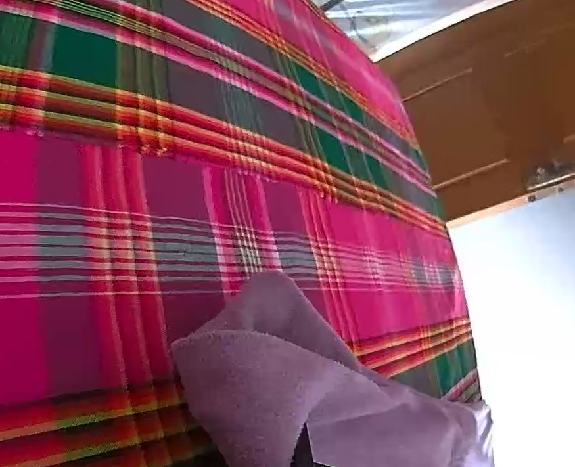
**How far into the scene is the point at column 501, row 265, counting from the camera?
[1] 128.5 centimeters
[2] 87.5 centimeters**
1

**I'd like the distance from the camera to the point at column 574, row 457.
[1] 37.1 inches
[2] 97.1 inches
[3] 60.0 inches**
1

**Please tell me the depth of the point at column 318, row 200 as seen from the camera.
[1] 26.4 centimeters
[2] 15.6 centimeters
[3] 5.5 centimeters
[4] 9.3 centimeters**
1

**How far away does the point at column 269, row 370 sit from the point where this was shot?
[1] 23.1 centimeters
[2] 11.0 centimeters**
2

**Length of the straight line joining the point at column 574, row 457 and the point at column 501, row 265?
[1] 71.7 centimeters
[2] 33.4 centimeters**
1

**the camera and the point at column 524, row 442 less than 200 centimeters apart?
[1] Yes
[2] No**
1

